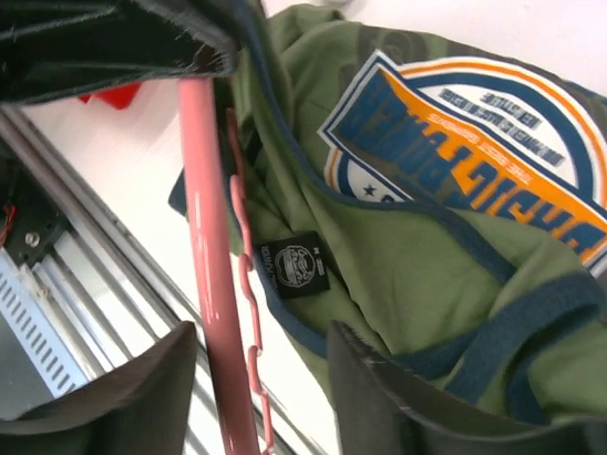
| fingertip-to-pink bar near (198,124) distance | 71 mm |
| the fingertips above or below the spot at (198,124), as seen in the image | below |
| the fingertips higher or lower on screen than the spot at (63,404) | higher |
